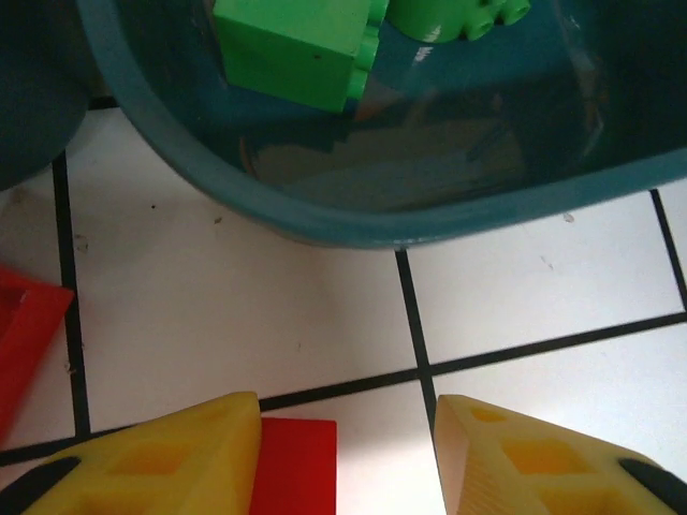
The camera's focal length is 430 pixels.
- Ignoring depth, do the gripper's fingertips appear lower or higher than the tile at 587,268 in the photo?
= lower
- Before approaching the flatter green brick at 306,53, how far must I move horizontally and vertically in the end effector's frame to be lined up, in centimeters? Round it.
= 1 left and 7 up
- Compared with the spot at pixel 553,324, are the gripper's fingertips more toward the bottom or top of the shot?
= bottom
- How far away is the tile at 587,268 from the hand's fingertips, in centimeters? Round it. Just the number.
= 10
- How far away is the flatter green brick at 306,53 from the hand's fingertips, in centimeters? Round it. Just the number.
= 9
